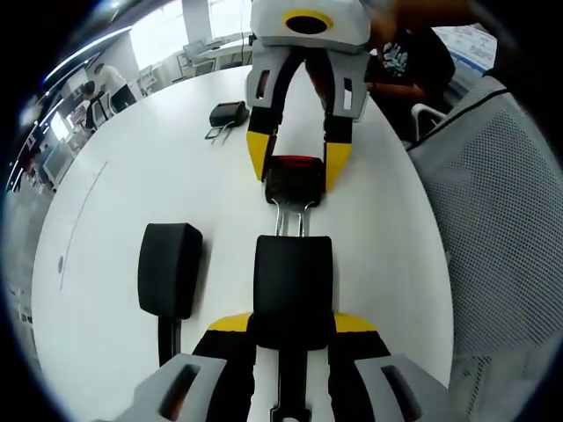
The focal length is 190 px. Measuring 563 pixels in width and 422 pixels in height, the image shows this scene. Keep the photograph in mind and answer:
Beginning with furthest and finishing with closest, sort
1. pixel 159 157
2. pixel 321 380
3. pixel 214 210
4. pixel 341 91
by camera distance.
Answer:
pixel 159 157 → pixel 214 210 → pixel 341 91 → pixel 321 380

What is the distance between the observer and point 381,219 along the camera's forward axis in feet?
0.506

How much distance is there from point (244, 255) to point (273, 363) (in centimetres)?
8.4

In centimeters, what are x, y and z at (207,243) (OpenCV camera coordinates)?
(-7.0, 1.6, 14.4)

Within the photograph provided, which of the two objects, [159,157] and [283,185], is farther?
[159,157]

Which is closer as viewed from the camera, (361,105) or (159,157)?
(361,105)

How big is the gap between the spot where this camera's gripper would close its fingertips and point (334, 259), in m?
0.048

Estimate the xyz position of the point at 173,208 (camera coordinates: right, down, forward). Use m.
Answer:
(-0.117, -0.015, 0.160)

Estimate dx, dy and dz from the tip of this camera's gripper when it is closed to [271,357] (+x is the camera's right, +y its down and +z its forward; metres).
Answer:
(-0.017, 0.034, -0.011)

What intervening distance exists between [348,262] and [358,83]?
0.467 ft

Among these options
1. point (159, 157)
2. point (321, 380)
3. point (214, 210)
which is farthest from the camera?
point (159, 157)

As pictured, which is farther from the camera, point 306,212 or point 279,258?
point 306,212

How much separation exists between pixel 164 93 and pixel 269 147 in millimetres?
541

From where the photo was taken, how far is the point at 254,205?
161mm

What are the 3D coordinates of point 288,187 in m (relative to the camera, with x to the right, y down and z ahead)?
(-0.002, -0.029, 0.150)

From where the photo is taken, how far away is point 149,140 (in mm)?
227

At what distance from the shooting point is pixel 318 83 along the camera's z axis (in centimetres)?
13.4

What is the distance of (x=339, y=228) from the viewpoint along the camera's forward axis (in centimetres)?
15.0

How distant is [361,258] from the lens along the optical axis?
0.138 metres

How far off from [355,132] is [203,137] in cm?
20.2

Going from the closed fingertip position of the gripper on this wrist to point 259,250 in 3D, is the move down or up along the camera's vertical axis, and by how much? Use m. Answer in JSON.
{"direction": "up", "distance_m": 0.042}

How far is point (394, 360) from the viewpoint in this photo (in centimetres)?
5.1

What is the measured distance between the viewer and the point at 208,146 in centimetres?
20.2

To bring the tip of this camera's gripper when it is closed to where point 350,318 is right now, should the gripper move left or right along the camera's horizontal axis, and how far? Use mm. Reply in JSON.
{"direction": "right", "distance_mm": 30}

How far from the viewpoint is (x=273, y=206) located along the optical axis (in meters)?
0.160

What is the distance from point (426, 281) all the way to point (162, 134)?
39.9cm
